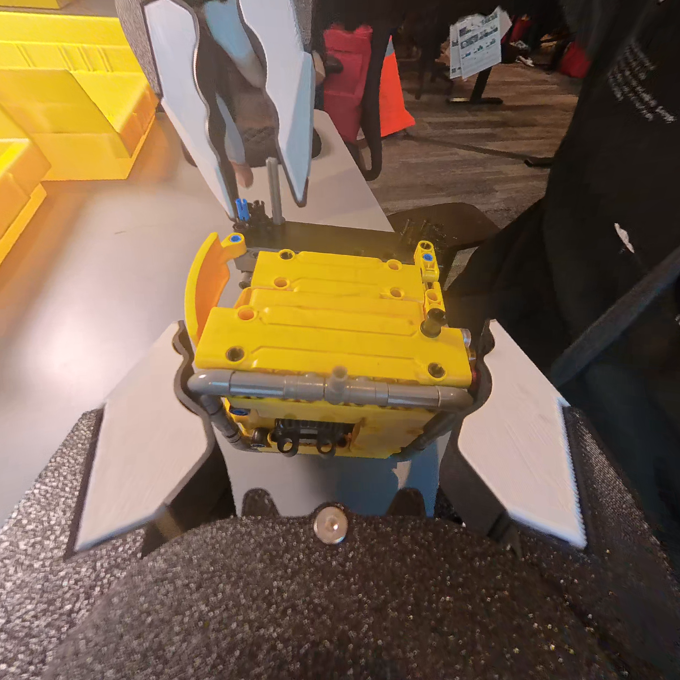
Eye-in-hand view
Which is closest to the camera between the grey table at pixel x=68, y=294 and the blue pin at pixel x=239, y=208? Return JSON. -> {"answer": "blue pin"}
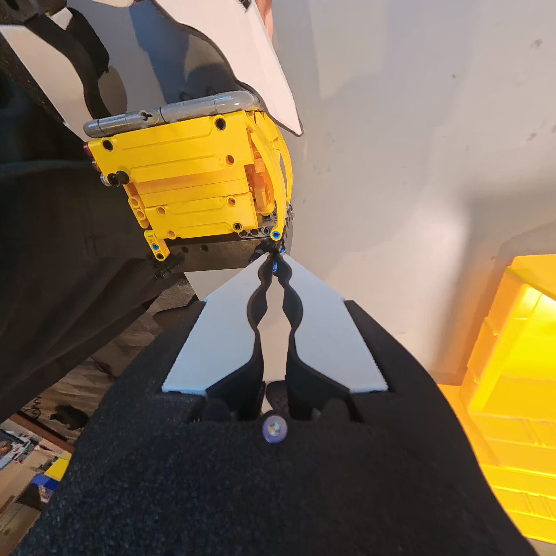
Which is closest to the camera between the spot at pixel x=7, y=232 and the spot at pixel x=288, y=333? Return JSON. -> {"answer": "spot at pixel x=7, y=232"}
